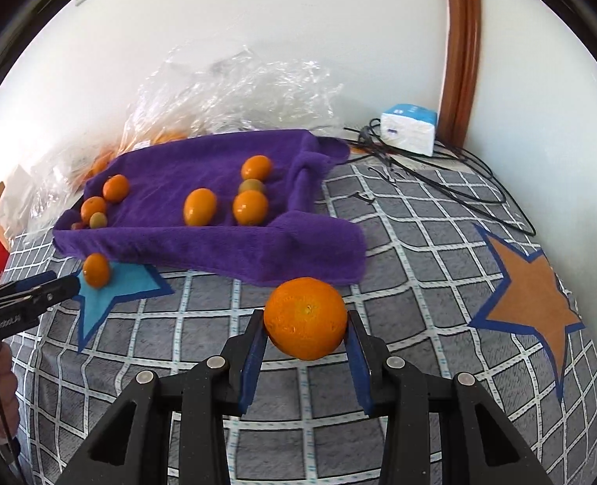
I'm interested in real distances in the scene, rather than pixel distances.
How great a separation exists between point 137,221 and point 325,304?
242 mm

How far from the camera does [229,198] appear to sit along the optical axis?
244 mm

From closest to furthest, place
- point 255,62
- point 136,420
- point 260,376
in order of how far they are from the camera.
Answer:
point 136,420, point 260,376, point 255,62

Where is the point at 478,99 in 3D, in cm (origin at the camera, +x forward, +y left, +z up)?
(33.2, -37.1, 30.9)

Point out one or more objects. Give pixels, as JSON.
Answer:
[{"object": "orange star", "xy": [532, 297]}]

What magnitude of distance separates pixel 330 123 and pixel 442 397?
0.407 meters

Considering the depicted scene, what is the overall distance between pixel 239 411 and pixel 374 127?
48.0cm

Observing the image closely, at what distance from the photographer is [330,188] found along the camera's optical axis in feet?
0.840

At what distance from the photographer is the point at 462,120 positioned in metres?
0.394

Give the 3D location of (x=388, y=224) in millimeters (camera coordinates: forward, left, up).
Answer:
(196, -77, 16)

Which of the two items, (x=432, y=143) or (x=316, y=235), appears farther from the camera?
(x=432, y=143)

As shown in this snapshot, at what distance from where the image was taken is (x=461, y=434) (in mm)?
37

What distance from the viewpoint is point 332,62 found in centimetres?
37.2

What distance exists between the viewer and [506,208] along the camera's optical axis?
0.242 m

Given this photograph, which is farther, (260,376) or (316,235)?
(316,235)

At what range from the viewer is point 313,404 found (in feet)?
0.370

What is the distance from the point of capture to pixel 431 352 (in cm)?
11.6

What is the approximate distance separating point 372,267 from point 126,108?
1.721 feet
